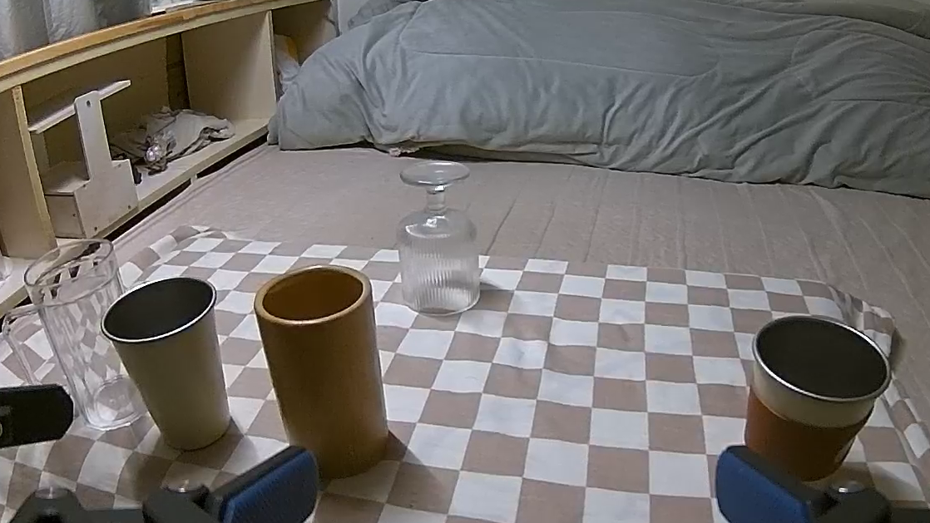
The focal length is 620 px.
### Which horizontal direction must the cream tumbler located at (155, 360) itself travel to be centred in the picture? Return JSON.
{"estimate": "right"}

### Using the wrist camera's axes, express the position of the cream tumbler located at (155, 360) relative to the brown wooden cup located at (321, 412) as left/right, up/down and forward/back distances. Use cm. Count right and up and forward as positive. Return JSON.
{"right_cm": -10.8, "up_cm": 2.9, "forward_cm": -1.4}

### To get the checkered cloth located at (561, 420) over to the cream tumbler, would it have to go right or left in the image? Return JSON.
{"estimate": "left"}

